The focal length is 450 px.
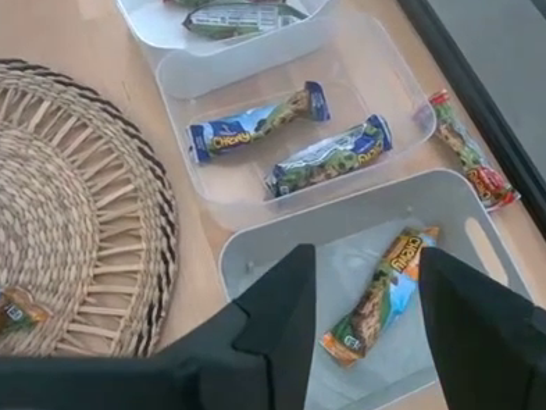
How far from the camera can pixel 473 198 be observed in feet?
1.071

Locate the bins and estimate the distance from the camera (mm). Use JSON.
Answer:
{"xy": [338, 245], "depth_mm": 381}

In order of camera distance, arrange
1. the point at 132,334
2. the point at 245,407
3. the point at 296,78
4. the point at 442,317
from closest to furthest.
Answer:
the point at 245,407
the point at 442,317
the point at 132,334
the point at 296,78

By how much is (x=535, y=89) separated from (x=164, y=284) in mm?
1588

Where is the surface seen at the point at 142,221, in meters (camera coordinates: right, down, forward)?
(-0.106, 0.013, 0.384)

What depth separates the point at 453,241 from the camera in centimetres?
35.4

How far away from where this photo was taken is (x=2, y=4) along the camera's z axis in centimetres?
47.3

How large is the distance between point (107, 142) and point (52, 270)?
0.117m

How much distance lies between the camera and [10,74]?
17.01 inches

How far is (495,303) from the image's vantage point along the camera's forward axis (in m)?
0.071

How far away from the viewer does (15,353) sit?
0.343 m

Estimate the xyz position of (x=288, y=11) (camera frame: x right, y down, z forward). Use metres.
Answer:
(0.016, -0.195, 0.448)

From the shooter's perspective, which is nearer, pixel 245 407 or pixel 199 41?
pixel 245 407

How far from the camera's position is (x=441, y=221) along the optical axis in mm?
361

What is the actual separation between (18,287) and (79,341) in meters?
0.064

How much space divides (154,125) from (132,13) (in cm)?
12.1

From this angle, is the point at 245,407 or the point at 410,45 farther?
the point at 410,45

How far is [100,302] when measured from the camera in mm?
359
